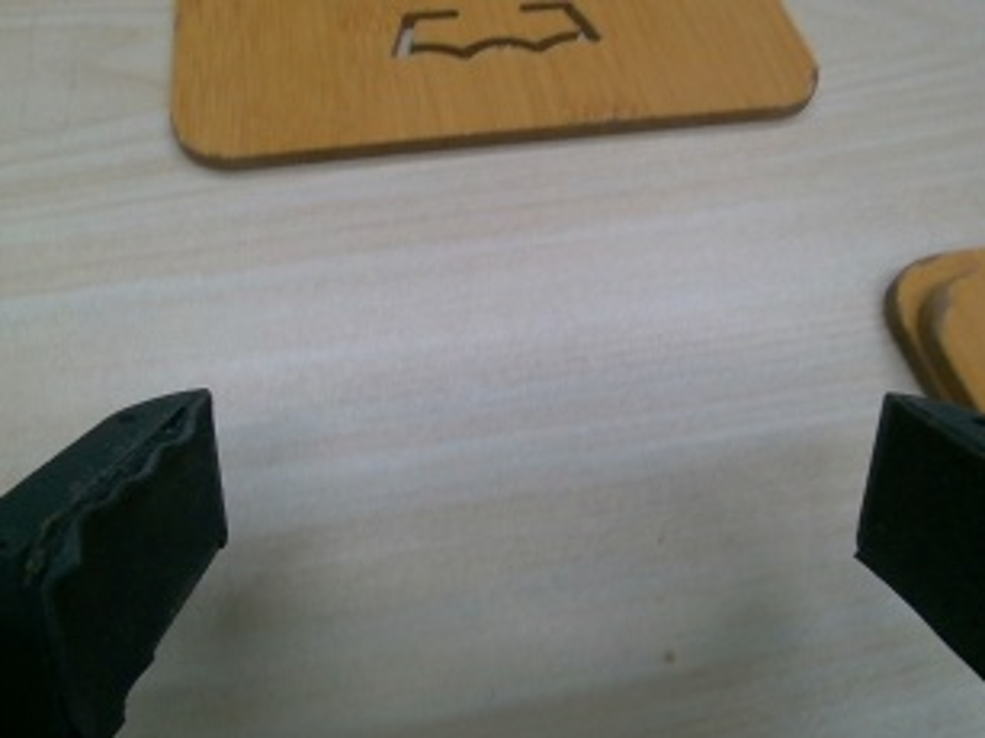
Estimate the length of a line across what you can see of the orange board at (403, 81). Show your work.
True size ≈ 14.1 cm
Edges: (174, 81), (813, 81)
Size in pixels = 813 − 174 = 639 px
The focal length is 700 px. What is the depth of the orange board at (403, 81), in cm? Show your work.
Depth = focal length × true size / size in pixels = 700 × 14.1 / 639 = 15.4 cm
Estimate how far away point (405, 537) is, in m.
0.110
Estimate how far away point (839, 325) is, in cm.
12.8
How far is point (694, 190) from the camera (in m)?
0.142
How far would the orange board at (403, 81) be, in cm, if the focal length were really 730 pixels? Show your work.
Depth = focal length × true size / size in pixels = 730 × 14.1 / 639 = 16.1 cm
